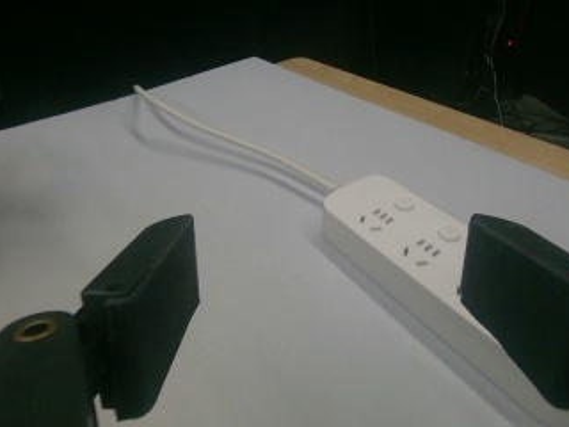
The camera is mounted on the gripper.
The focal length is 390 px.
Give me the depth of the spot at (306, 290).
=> I'd say 27.3 cm.
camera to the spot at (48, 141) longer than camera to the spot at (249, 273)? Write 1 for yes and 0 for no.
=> 1
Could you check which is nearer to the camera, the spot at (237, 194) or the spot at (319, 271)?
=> the spot at (319, 271)
